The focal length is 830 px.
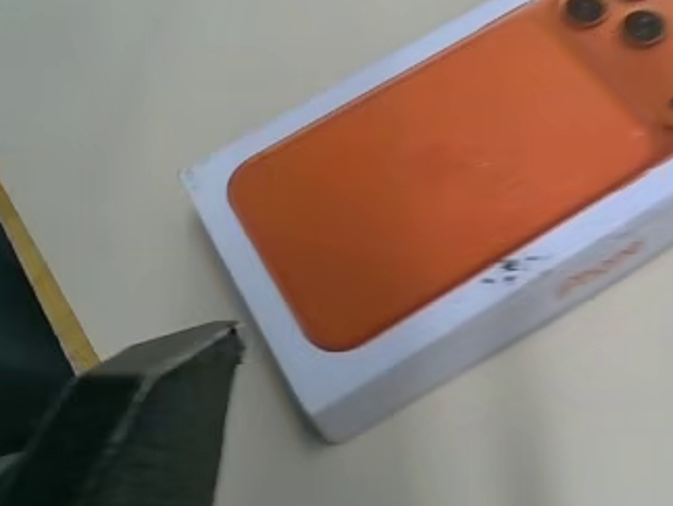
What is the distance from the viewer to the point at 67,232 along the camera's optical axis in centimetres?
27.5

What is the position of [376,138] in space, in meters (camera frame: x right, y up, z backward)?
(0.011, 0.031, -0.228)

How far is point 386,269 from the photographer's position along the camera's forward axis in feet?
0.677

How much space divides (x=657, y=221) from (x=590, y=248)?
2.1cm

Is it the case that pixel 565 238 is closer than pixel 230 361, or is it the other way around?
pixel 230 361

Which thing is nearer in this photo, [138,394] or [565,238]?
[138,394]

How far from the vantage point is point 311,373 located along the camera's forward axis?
198mm

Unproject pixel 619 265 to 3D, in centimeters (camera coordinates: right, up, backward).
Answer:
(7.5, -0.3, -21.0)

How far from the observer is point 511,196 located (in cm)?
20.7

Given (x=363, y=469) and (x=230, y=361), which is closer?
(x=230, y=361)

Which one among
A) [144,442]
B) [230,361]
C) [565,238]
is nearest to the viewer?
[144,442]

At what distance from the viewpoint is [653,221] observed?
201 mm

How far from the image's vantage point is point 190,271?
255 mm

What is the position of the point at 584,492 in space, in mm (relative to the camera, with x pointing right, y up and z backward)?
(60, -58, -191)

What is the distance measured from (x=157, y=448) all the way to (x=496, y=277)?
0.133 metres

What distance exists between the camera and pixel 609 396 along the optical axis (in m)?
0.201

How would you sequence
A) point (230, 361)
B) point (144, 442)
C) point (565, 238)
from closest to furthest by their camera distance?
point (144, 442) → point (230, 361) → point (565, 238)

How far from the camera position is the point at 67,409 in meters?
0.074

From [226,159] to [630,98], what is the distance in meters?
0.113

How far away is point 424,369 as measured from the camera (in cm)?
20.3

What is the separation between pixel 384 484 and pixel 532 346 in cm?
5.3

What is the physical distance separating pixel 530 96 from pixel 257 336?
0.101m

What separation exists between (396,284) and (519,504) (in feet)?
0.203
